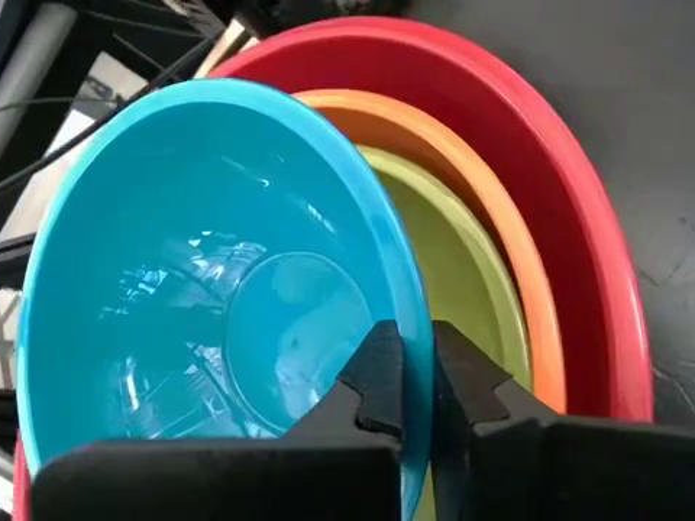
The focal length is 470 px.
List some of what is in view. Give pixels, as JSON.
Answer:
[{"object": "lime green bowl", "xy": [474, 268]}, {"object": "orange bowl", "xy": [456, 138]}]

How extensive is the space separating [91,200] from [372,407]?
13.6cm

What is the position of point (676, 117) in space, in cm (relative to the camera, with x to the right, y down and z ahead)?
(13.6, -5.9, 19.1)

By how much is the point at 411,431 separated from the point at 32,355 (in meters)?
0.14

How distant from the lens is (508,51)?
256 mm

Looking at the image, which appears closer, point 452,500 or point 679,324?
point 452,500

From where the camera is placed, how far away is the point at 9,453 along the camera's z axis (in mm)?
309

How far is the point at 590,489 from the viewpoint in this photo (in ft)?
0.12

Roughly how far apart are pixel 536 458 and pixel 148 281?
0.543ft

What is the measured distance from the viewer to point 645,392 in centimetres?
11.4

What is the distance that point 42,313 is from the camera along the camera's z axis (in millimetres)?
164

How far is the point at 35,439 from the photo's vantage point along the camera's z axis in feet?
0.50

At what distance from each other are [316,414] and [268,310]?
0.11 m

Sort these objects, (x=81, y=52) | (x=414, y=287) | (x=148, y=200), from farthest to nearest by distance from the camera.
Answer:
1. (x=81, y=52)
2. (x=148, y=200)
3. (x=414, y=287)

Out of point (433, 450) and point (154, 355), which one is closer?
point (433, 450)

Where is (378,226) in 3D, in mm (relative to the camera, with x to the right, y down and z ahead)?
(6, -7, 98)

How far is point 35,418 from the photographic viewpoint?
0.16 metres

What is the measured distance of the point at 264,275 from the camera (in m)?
0.17
